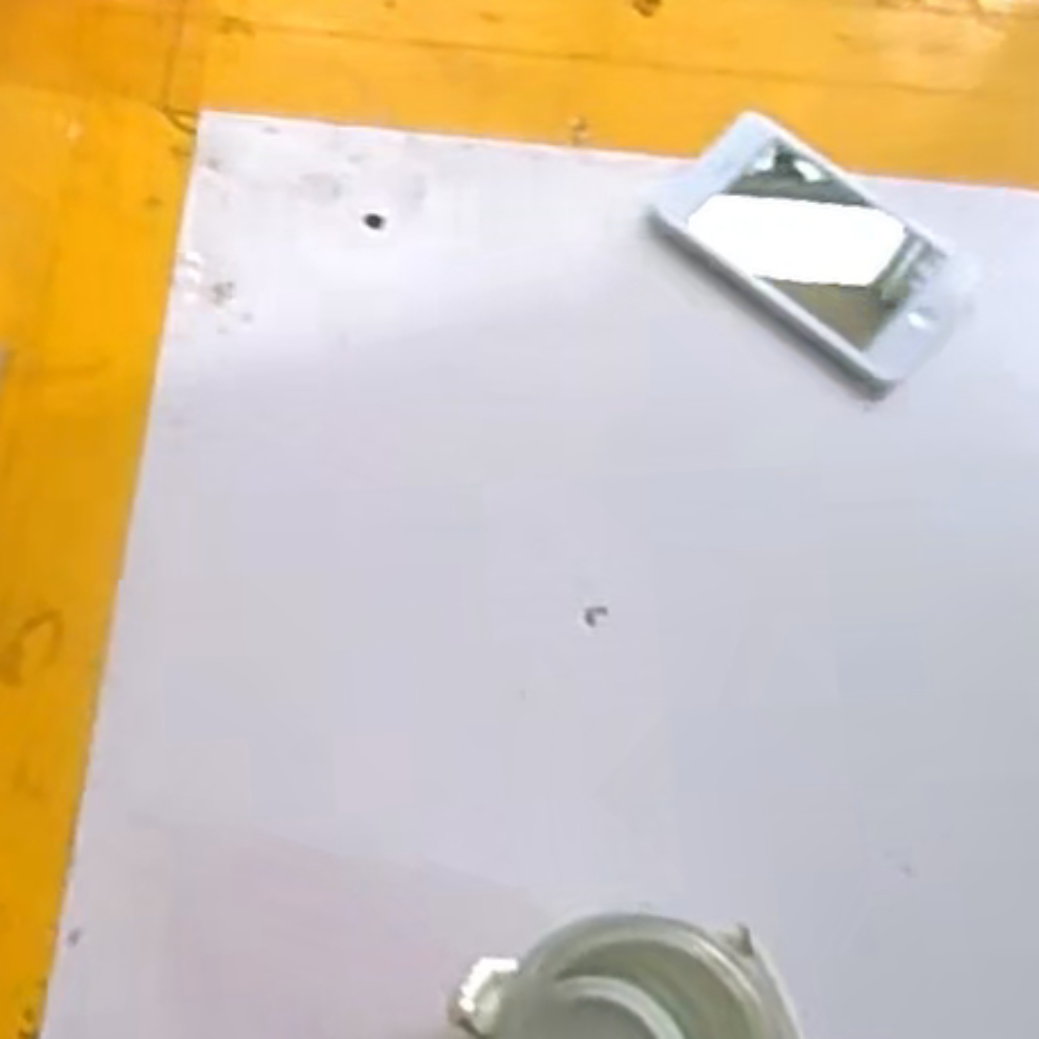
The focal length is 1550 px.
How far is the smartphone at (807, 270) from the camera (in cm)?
64.7
